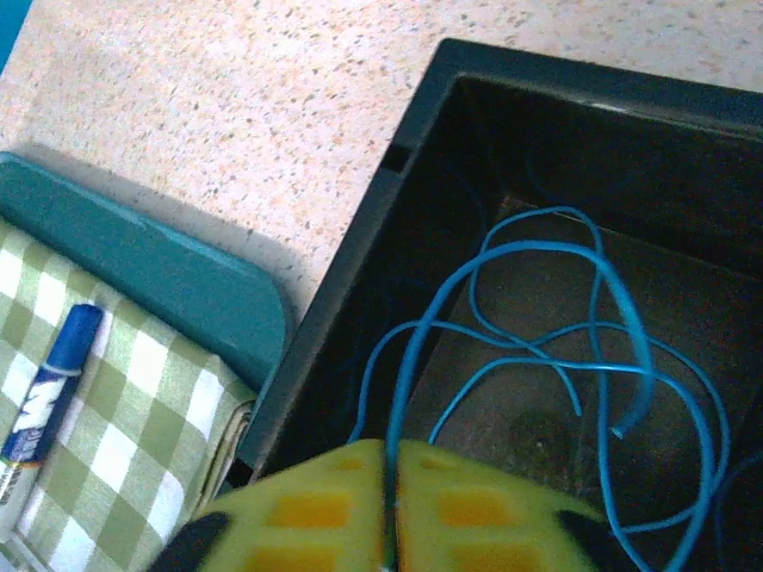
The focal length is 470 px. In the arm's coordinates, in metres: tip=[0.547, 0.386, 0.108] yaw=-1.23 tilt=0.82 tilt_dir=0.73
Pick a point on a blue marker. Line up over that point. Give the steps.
Blue marker: at (28, 446)
Where the gripper would land: (477, 446)
Offset right in the image ≈ -0.225 m
Offset up in the image ≈ -0.002 m
Image right, in the arm's axes = (cos(yaw), sin(yaw)) = (cos(-1.23), sin(-1.23)) = (0.334, -0.942)
Image up, in the arm's axes = (-sin(yaw), cos(yaw)) = (0.942, 0.334)
Move = offset right * image right + offset up * image up = -0.225 * (0.334, -0.942) + (-0.002) * (0.942, 0.334) = (-0.077, 0.211) m
New position = tip + move = (0.547, 0.386) + (-0.077, 0.211) = (0.470, 0.597) m
Distance to move = sqrt((-0.077)^2 + 0.211^2) = 0.225 m
Lined up before moving (within 0.02 m)? 0.225 >= 0.02, so no
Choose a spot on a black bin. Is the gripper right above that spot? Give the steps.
Black bin: at (507, 131)
Where the gripper would land: (477, 446)
Offset right in the image ≈ 0.026 m
Offset up in the image ≈ 0.084 m
Image right, in the arm's axes = (cos(yaw), sin(yaw)) = (cos(-1.23), sin(-1.23)) = (0.334, -0.942)
Image up, in the arm's axes = (-sin(yaw), cos(yaw)) = (0.942, 0.334)
Move = offset right * image right + offset up * image up = 0.026 * (0.334, -0.942) + 0.084 * (0.942, 0.334) = (0.088, 0.004) m
New position = tip + move = (0.547, 0.386) + (0.088, 0.004) = (0.635, 0.390) m
Distance to move = sqrt(0.088^2 + 0.004^2) = 0.088 m
Lined up (within 0.02 m)? 0.088 >= 0.02, so no
